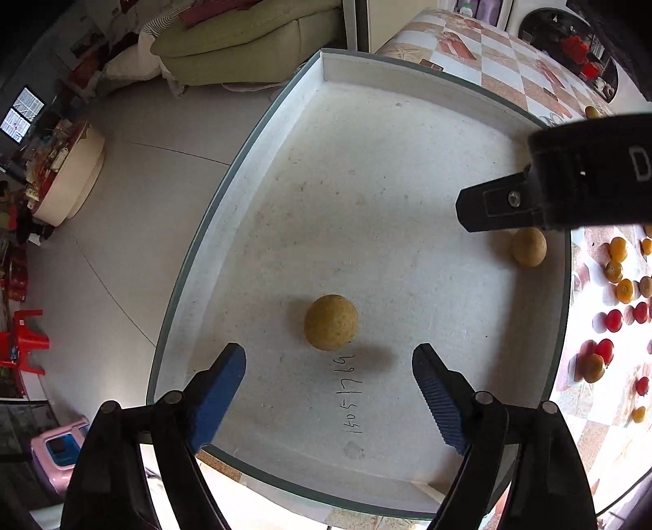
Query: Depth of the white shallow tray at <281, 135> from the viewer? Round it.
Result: Its depth is about 6in.
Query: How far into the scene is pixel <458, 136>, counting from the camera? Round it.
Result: Around 6in.
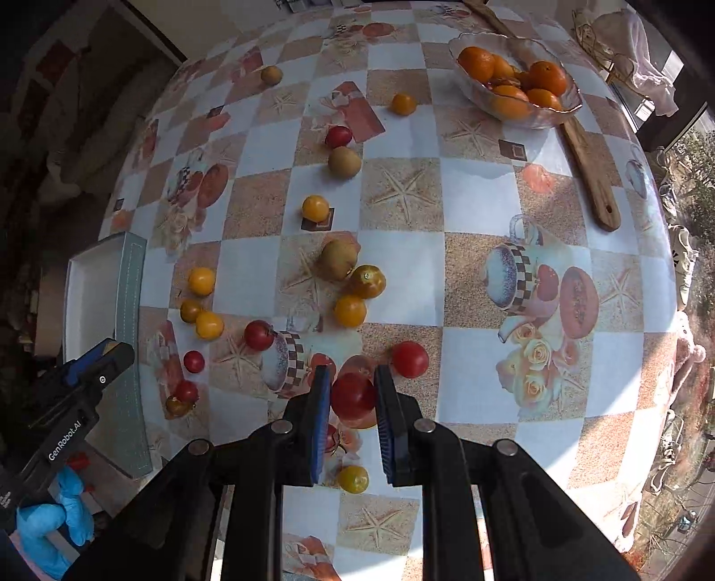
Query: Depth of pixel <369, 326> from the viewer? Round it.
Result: Its depth is about 7in.
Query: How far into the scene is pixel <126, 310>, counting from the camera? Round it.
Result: Around 9in.
